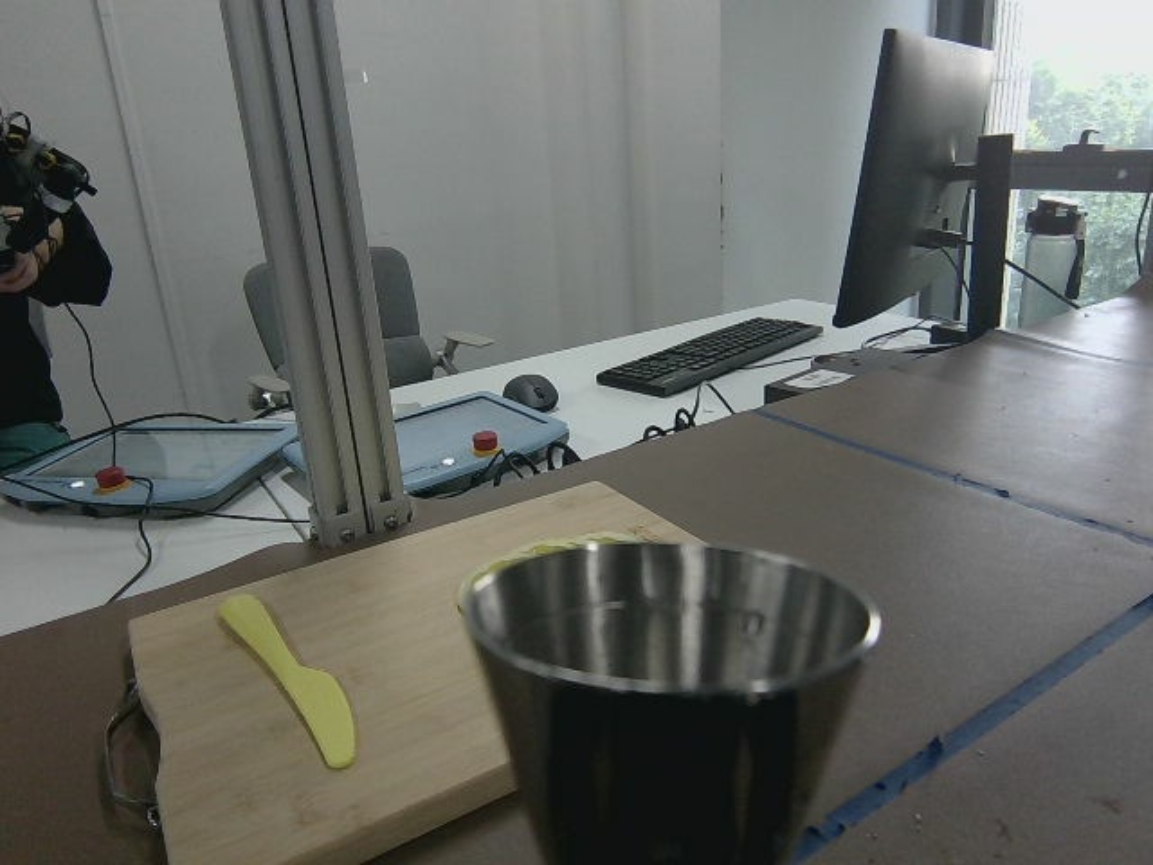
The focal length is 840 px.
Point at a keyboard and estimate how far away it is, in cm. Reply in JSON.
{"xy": [701, 355], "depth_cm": 134.6}
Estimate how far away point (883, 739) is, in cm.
38.5
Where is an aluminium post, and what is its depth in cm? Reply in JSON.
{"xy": [316, 271], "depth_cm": 53.7}
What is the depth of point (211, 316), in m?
2.310
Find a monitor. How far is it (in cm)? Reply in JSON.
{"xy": [917, 173], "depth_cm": 101.5}
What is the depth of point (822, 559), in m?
0.542
